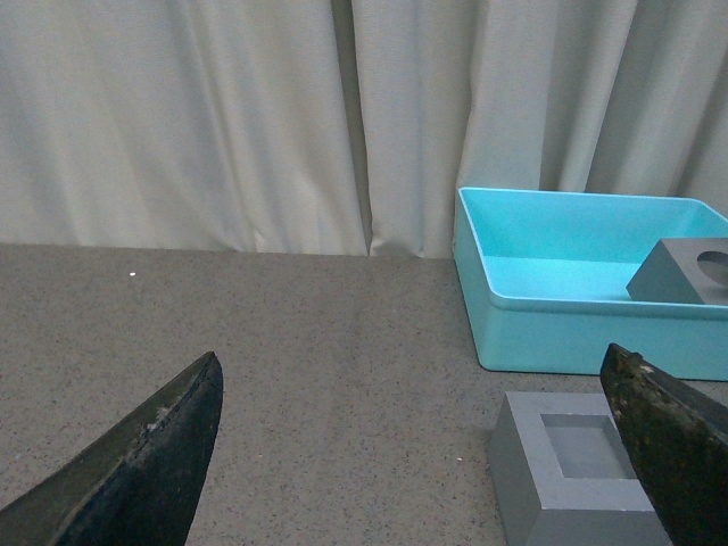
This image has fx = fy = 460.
1. Tell me how far into the scene point x=274, y=231 sits, measured from the camera. Report lengths in mm. Reply in plain English.
Point x=274, y=231 sits about 637mm away.
2. Camera-to-point x=63, y=224 range? Report lengths in mm. Reply in plain English.
Depth: 640mm.
3. Give the 3D distance separating point x=157, y=106 and point x=292, y=96. Report lengths in mm. Reply in plain English.
Somewhere around 161mm.
4. So how far away from us is point x=647, y=412 in this picture? Report lengths in mm. Reply in plain English.
85mm or so.
